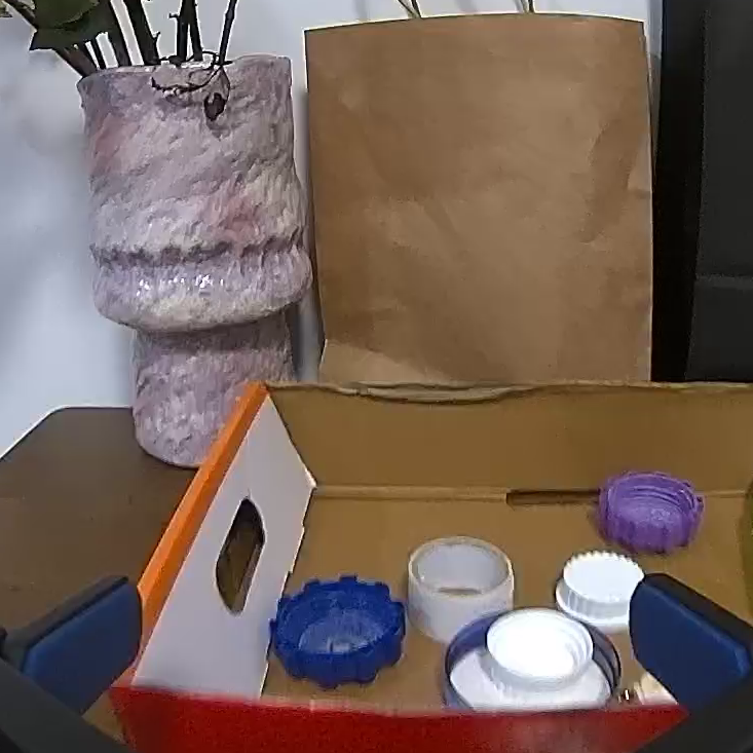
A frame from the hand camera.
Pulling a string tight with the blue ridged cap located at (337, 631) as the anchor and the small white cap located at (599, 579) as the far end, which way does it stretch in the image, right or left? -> Right.
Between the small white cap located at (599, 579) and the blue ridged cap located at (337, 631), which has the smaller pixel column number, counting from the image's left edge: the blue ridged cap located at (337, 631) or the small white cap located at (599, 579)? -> The blue ridged cap.
